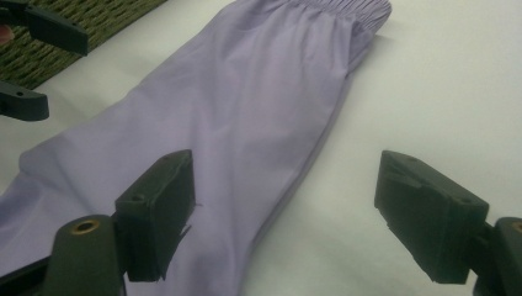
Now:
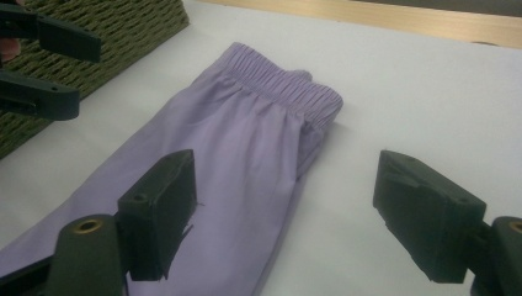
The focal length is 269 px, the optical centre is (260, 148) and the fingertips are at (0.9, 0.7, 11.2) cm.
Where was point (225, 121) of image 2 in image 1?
[275, 29]
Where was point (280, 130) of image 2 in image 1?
[330, 32]
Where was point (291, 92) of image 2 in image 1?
[339, 1]
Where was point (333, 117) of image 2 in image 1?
[382, 21]
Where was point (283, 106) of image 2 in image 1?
[333, 13]
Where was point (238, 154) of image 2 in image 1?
[289, 54]
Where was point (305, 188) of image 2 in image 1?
[353, 86]
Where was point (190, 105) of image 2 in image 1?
[239, 15]
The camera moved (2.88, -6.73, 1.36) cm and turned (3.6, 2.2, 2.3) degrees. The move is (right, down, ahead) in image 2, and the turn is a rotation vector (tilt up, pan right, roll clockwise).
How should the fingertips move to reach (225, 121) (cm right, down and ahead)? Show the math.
Same point in image 1: (275, 29)
Lens distortion: small
With the camera's turn undone = (275, 29) rotated by (-3.6, -2.2, -2.3) degrees = (260, 49)
Parallax in y = 49 − 121 = -72 px
Pixels from centre = 49 − 148 = -99 px
Depth = (focal length × move down − pixels from centre × move ahead) ÷ parallax = (269 × (-6.73) − (-99) × 1.36) ÷ (-72) = (-1810.37 − (-134.64)) ÷ (-72) = -1675.73 ÷ (-72) = 23.3 cm
Right of the camera = (x − centre x) × depth ÷ focal length = (225 − 260) × 23.3 ÷ 269 = -3.0 cm
Down from the camera = (y − centre y) × depth ÷ focal length = (121 − 148) × 23.3 ÷ 269 = -2.3 cm
Offset = (right, down, depth) − fingertips = (-3.0, -2.3, 23.3) − (0.9, 0.7, 11.2) = (-3.9, -3.0, 12.1) cm
Is that point where the fingertips would close? no
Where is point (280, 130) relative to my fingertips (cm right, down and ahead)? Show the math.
Same point in image 1: (330, 32)
Lens distortion: small
With the camera's turn undone = (330, 32) rotated by (-3.6, -2.2, -2.3) degrees = (313, 50)
Parallax in y = 50 − 130 = -80 px
Pixels from centre = 50 − 148 = -98 px
Depth = (focal length × move down − pixels from centre × move ahead) ÷ parallax = (269 × (-6.73) − (-98) × 1.36) ÷ (-80) = (-1810.37 − (-133.28)) ÷ (-80) = -1677.09 ÷ (-80) = 21.0 cm
Right of the camera = (x − centre x) × depth ÷ focal length = (280 − 260) × 21.0 ÷ 269 = 1.6 cm
Down from the camera = (y − centre y) × depth ÷ focal length = (130 − 148) × 21.0 ÷ 269 = -1.4 cm
Offset = (right, down, depth) − fingertips = (1.6, -1.4, 21.0) − (0.9, 0.7, 11.2) = (0.7, -2.1, 9.8) cm
Is that point where the fingertips would close? no
